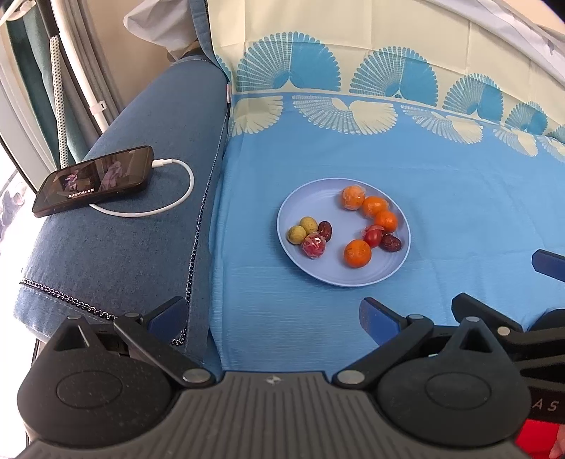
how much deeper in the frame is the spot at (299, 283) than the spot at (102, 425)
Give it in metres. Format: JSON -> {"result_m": 0.305}
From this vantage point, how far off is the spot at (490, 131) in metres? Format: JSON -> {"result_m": 0.557}
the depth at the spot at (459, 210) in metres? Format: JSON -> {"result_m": 0.401}
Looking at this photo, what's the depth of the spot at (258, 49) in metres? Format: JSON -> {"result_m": 0.515}
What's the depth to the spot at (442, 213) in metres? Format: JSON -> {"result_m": 0.400}
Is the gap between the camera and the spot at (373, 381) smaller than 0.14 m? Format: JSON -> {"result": true}
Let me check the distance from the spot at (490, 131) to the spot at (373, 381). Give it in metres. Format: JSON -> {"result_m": 0.884}
